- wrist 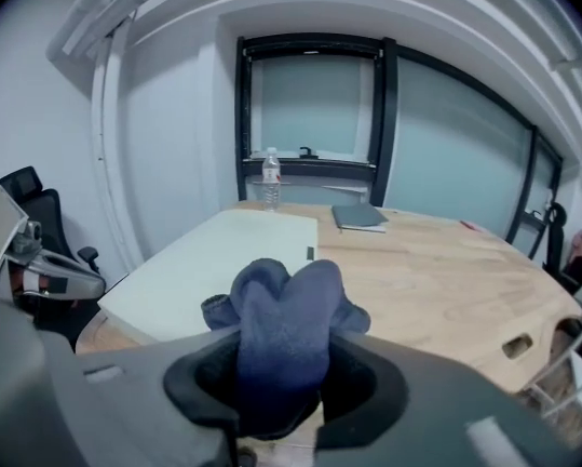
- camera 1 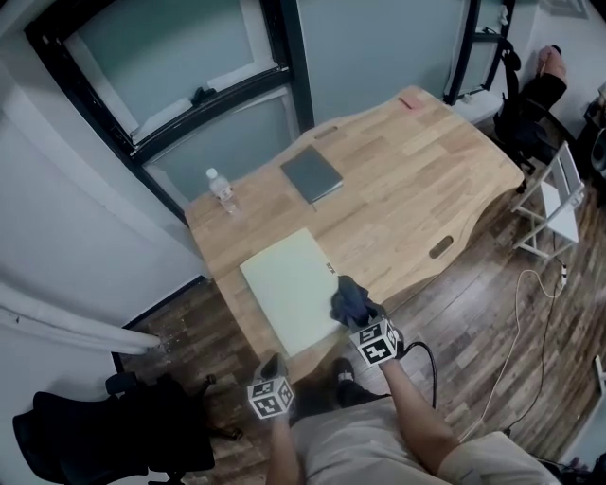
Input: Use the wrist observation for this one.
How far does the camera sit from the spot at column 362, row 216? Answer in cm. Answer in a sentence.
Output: The z-distance from the camera to the spot at column 362, row 216 is 52.4 centimeters.
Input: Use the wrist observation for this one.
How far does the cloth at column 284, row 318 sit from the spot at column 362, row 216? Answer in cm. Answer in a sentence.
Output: The 3D distance between the spot at column 362, row 216 and the cloth at column 284, row 318 comes to 51.3 centimeters.
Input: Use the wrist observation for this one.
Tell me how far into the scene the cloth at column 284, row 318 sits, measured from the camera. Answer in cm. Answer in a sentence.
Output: From where the picture was taken, the cloth at column 284, row 318 is about 8.3 centimeters away.
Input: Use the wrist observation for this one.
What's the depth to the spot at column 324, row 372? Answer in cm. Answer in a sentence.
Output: The estimated depth of the spot at column 324, row 372 from the camera is 7.0 centimeters.
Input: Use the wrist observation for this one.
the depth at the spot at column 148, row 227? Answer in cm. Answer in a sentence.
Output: The spot at column 148, row 227 is at a depth of 103.9 centimeters.
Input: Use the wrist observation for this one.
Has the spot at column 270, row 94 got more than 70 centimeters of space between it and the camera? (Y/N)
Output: Y
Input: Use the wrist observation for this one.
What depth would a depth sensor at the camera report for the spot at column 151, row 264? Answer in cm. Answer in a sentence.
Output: The spot at column 151, row 264 sits 18.9 centimeters from the camera.
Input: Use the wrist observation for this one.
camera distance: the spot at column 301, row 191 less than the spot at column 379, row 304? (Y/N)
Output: N
